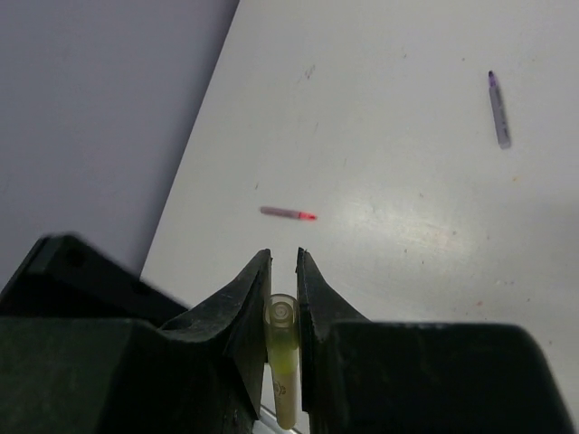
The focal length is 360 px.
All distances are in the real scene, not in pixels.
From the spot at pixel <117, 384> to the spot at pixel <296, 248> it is 52 cm.
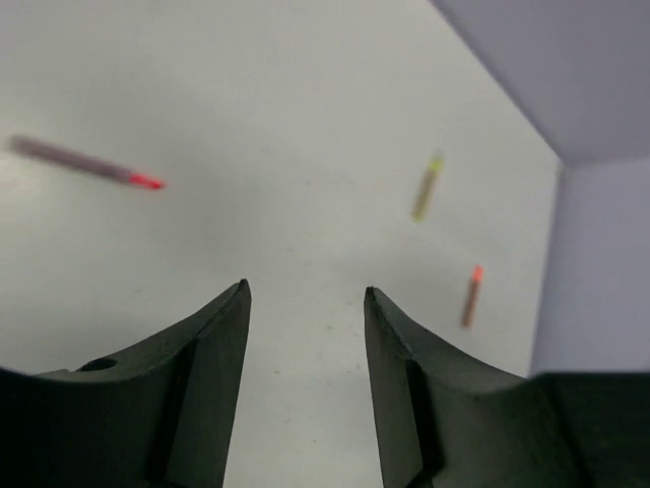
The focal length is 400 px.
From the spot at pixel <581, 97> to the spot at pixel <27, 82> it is 78 cm.
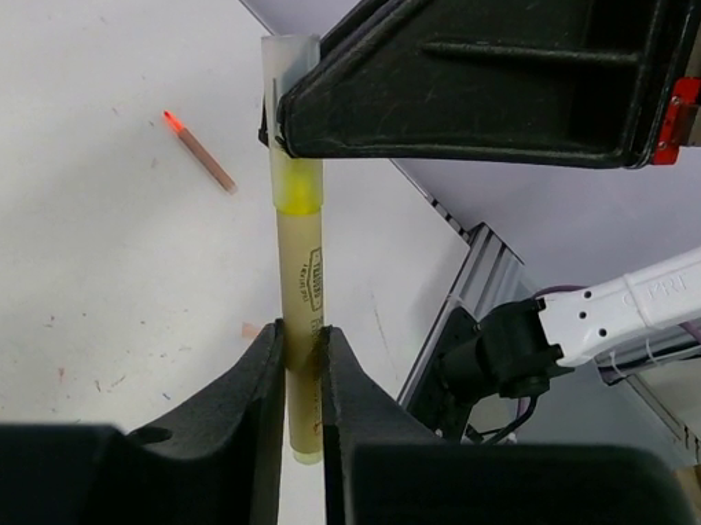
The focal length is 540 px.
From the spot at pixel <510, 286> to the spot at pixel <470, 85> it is 70 cm.
